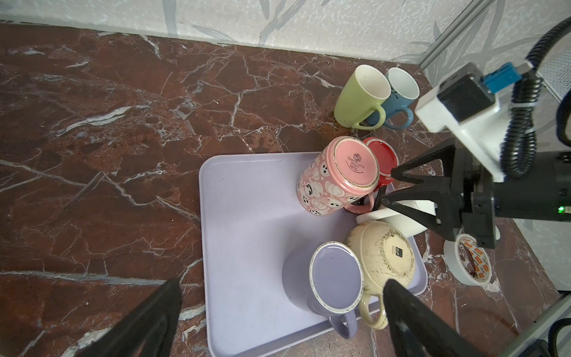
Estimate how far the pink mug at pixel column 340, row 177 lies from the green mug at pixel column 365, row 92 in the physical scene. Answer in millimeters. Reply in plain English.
Straight-line distance, the green mug at pixel column 365, row 92 to the pink mug at pixel column 340, row 177: 205 millimeters.
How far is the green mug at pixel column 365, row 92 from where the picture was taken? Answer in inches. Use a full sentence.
In camera coordinates, the green mug at pixel column 365, row 92 has a depth of 14.8 inches.
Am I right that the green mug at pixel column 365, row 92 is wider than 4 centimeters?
yes
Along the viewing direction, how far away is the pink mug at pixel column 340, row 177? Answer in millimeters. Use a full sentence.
The estimated depth of the pink mug at pixel column 340, row 177 from the camera is 261 millimeters.
